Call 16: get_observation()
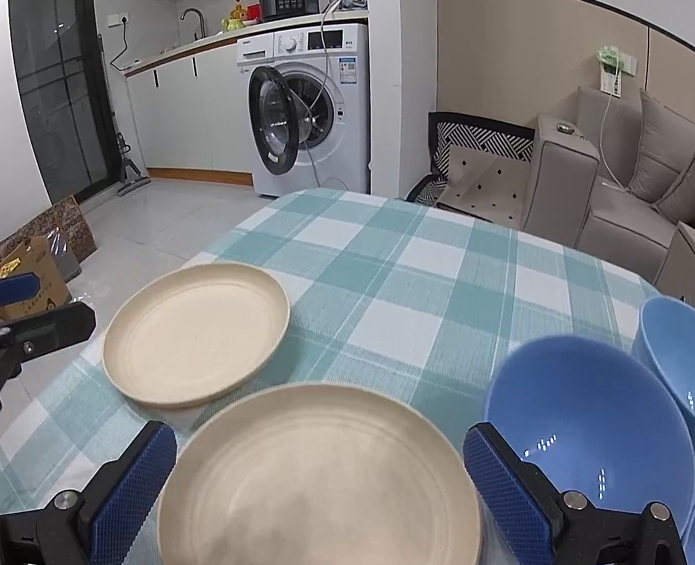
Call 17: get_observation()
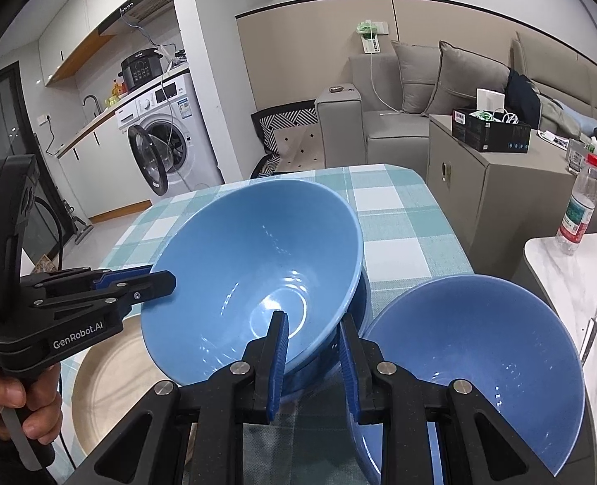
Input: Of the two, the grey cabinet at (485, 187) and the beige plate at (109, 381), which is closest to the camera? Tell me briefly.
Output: Pretty sure it's the beige plate.
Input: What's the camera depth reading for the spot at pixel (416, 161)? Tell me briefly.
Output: It's 0.968 m away.
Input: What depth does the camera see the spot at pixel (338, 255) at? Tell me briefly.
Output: Approximately 0.173 m.
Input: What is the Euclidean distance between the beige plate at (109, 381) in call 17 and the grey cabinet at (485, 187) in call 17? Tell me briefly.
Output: Somewhere around 0.710 m.
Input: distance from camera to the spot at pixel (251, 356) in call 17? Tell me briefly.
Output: The camera is 0.085 m from the spot at pixel (251, 356) in call 17.
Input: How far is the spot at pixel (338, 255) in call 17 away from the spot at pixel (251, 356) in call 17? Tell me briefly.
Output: About 0.104 m.
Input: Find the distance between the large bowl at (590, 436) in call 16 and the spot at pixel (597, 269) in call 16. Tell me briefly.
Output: Looks like 0.338 m.
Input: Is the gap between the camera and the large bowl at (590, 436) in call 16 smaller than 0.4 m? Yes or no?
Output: Yes.
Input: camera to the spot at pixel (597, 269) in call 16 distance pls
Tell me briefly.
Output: About 0.441 m from the camera.
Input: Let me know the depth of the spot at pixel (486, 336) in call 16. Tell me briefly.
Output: Looks like 0.334 m.
